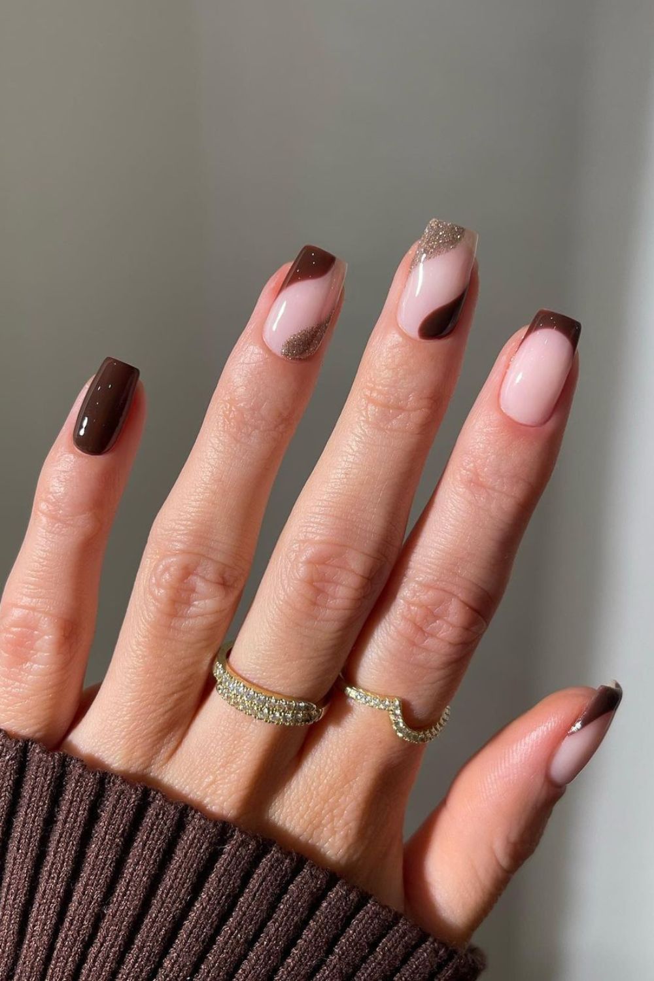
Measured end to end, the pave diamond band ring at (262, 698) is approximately 2 centimeters.
